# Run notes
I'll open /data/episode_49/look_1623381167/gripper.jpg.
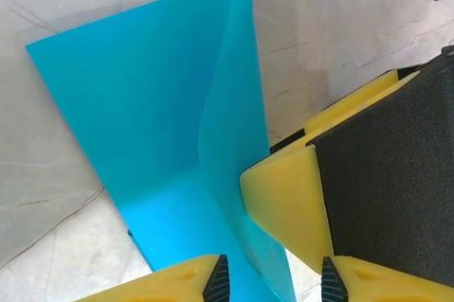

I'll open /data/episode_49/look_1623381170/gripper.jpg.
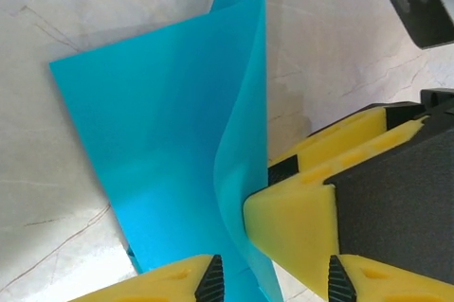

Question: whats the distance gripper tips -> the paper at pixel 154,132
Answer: approximately 5.9 centimeters

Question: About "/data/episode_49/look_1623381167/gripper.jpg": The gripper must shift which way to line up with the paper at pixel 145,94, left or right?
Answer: left

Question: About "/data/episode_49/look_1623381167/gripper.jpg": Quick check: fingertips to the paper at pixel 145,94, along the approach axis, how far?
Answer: approximately 4.3 centimeters

